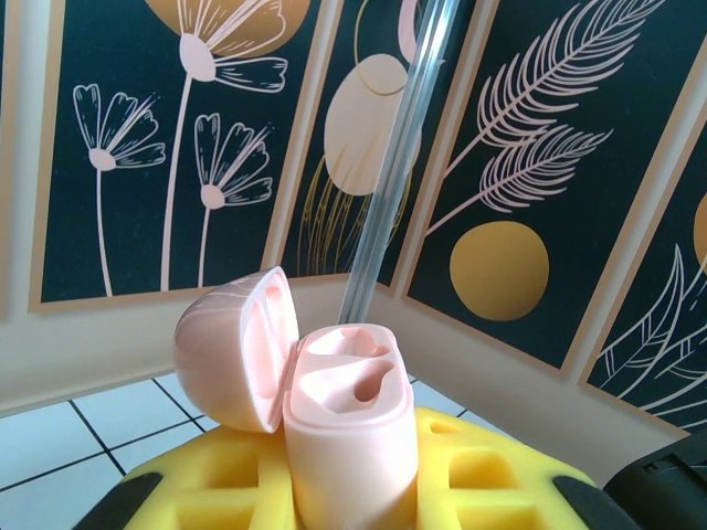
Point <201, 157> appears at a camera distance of 55.8 cm.
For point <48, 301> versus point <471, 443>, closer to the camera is point <471, 443>.
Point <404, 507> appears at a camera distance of 6.5 cm.
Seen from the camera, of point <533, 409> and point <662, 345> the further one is point <533, 409>.
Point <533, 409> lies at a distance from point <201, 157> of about 65.7 cm.
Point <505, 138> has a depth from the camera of 75.0 cm.
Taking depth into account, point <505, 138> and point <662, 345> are 40.2 cm apart.
